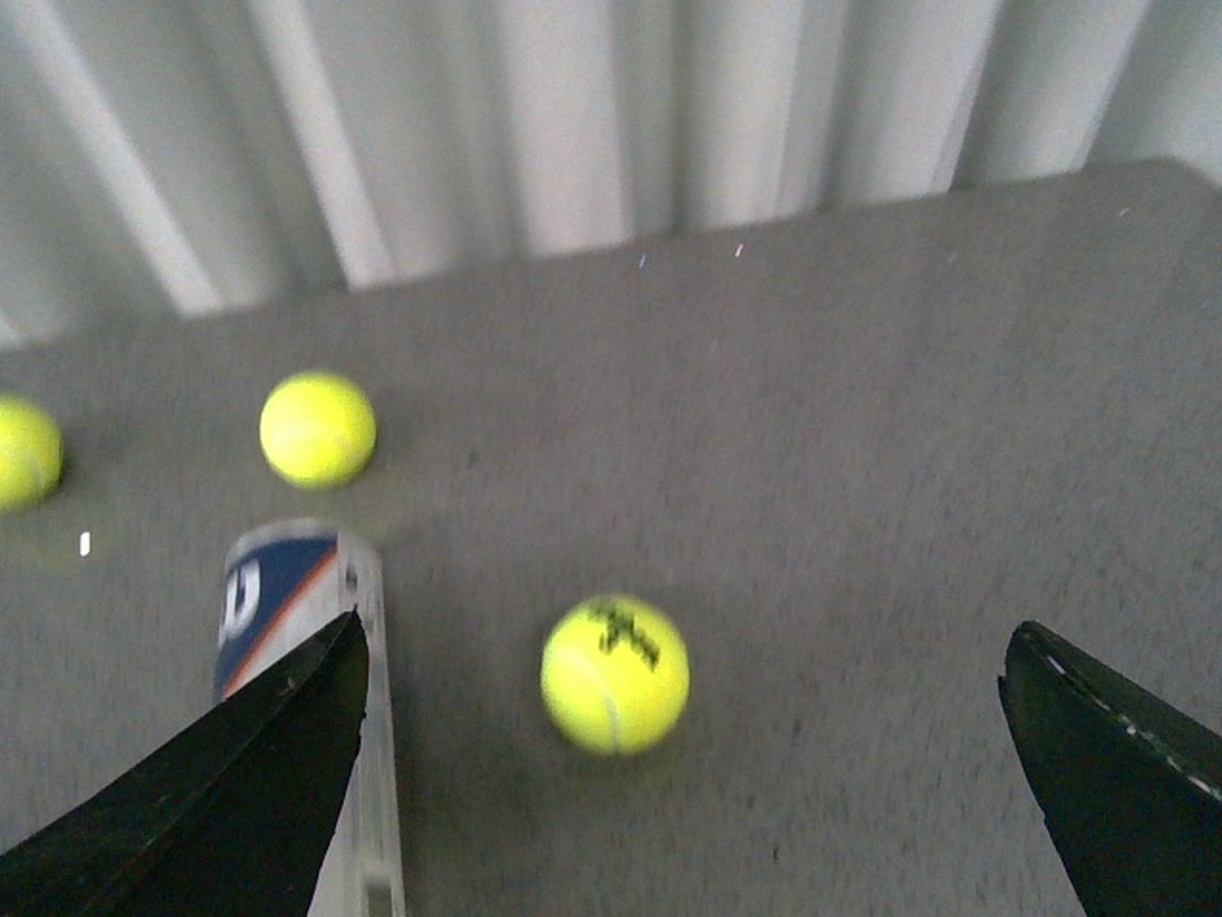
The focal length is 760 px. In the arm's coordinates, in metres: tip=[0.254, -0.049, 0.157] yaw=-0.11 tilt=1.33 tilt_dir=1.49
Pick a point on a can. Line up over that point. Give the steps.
Can: pixel (298, 572)
Going straight down, the gripper lands: below the image
Error right in the image ≈ -0.169 m
Error up in the image ≈ 0.159 m
Image right, in the arm's axes = (cos(yaw), sin(yaw)) = (cos(-0.11), sin(-0.11)) = (0.994, -0.110)
Image up, in the arm's axes = (-sin(yaw), cos(yaw)) = (0.110, 0.994)
Move = error right * image right + error up * image up = -0.169 * (0.994, -0.110) + 0.159 * (0.110, 0.994) = (-0.150, 0.177) m
Target = tip + move = (0.254, -0.049) + (-0.150, 0.177) = (0.104, 0.128) m
Length of the move = sqrt((-0.150)^2 + 0.177^2) = 0.232 m
Lined up already (within 0.02 m)? 0.232 >= 0.02, so no
